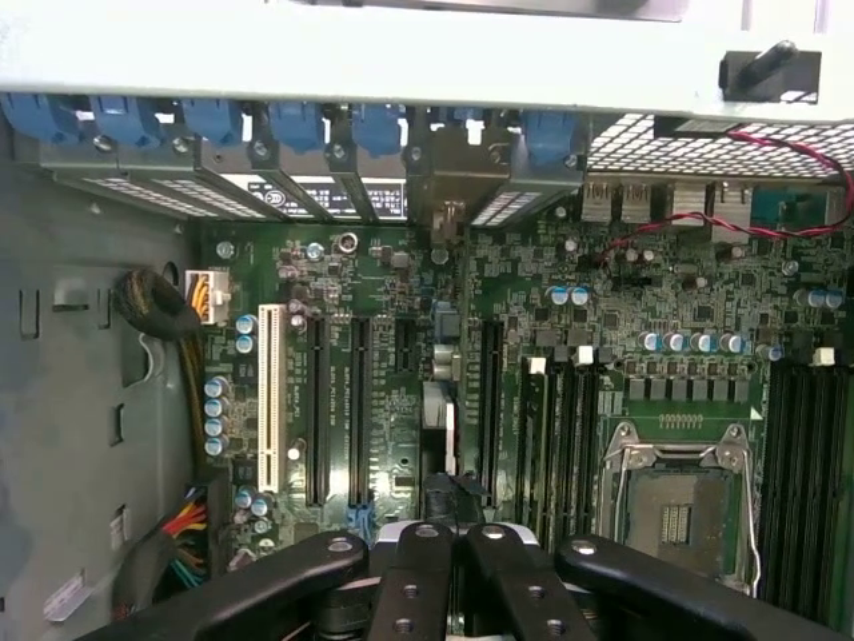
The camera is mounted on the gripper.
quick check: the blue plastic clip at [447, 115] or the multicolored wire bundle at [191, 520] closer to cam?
blue plastic clip
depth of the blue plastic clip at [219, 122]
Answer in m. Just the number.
0.124
